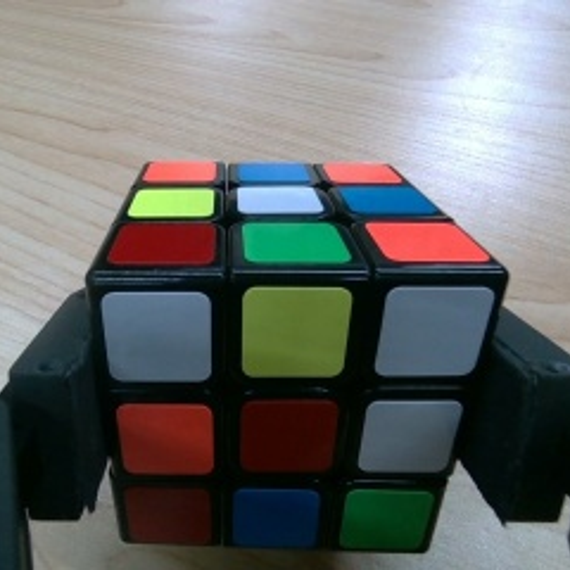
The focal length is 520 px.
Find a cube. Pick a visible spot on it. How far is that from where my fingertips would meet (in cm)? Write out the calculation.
Where the fingertips would meet: at (271, 314), depth ≈ 11.2 cm
Cube: at (295, 331), depth ≈ 7.0 cm
Forward = object depth − fingertip depth = 7.0 − 11.2 = -4.2 cm
Right of the fingertips ≈ 0.0 cm
Down from the fingertips ≈ 0.0 cm
Straight-line distance = √(forward² + right² + down²) = √((-4.2)² + 0.0² + 0.0²) = 4.2 cm
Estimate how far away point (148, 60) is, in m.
0.231
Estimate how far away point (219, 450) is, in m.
0.078
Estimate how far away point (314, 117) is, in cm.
20.6
